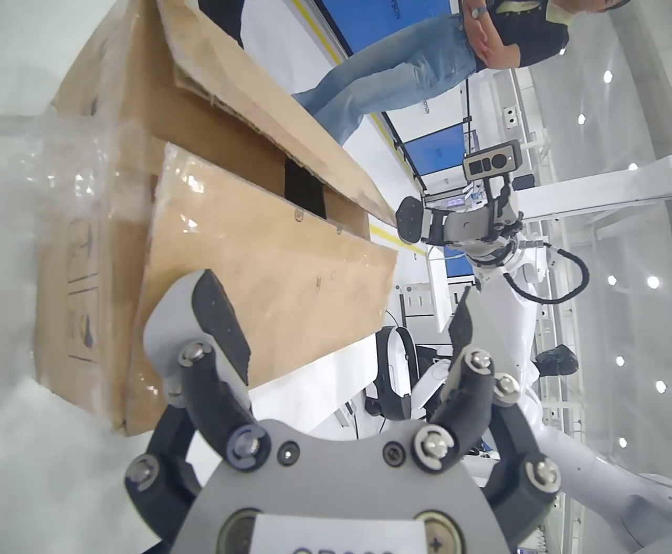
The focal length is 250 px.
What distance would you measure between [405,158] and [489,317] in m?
4.674

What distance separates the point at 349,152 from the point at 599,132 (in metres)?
5.354

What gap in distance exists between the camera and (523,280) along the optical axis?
37.5cm

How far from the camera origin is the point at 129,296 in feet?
0.346

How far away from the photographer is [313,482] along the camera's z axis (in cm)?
5.4

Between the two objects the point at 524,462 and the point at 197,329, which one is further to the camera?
the point at 197,329

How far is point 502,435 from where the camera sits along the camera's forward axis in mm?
73

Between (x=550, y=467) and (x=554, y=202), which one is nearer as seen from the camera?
(x=550, y=467)

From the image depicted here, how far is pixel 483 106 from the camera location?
487.7 cm

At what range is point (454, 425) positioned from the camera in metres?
0.064

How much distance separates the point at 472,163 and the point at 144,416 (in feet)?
1.347

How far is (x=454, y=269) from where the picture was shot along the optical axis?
6.301 metres

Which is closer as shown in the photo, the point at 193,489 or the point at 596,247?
the point at 193,489

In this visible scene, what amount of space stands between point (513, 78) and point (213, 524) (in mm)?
6834

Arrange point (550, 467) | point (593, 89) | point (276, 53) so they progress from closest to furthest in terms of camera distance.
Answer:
1. point (550, 467)
2. point (276, 53)
3. point (593, 89)

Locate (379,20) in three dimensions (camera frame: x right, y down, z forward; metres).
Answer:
(0.323, -2.189, 1.995)

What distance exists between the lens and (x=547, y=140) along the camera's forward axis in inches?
189.02

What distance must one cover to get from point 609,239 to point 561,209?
1623mm

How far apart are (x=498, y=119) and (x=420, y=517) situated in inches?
265.25

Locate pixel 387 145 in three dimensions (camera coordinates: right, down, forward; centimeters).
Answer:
(63.4, -182.1, 342.7)

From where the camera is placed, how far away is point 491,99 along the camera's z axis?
482.1cm

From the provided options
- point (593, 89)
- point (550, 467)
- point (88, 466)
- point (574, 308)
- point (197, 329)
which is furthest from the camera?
point (574, 308)

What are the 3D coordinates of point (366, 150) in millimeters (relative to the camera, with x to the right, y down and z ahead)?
(281, -1403, 2742)
